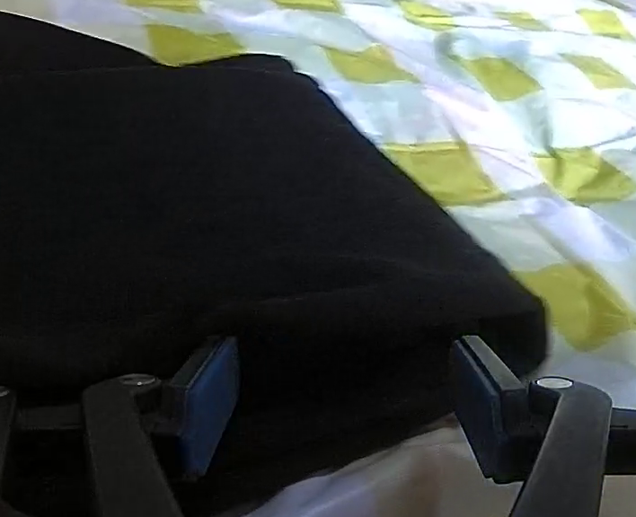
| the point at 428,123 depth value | 36.5 cm |
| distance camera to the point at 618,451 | 9.1 cm |
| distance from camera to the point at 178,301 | 19.1 cm |
